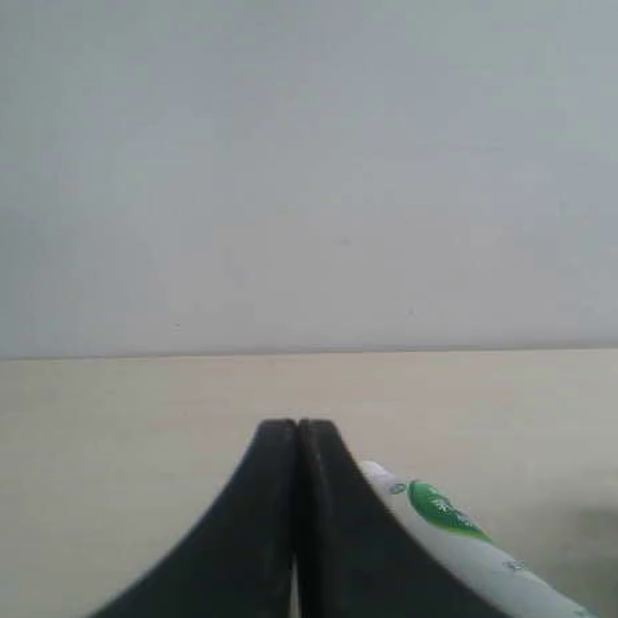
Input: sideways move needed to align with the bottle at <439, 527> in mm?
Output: Right 77 millimetres.
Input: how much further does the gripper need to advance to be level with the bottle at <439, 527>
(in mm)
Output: 195 millimetres.
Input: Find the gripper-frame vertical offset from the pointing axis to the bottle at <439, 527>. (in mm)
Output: Down 176 millimetres.
